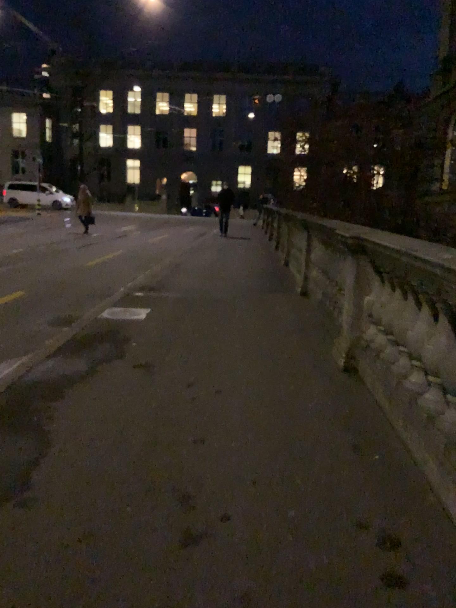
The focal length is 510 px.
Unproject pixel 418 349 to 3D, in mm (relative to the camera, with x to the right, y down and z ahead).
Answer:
(1027, 279, 2740)

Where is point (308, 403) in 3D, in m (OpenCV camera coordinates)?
(0.53, 0.69, 3.28)

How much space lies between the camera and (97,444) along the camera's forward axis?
2734 mm

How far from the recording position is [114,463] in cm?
254

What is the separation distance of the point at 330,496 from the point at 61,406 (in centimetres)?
180

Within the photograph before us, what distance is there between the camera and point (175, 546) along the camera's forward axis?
6.36 feet

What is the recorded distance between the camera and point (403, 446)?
8.61 ft

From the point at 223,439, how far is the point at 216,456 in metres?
0.19

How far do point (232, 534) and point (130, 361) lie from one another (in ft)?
7.47

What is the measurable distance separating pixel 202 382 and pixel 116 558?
6.04 ft

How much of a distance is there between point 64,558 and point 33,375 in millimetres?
2161

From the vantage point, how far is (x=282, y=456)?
2625 mm

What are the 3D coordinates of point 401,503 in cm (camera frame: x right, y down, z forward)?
(76, 90, 222)

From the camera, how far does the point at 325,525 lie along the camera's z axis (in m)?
2.08

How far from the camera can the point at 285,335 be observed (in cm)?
495

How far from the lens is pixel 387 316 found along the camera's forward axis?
3.45m

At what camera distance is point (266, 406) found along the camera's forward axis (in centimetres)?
325

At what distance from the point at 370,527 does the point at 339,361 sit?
1990 mm
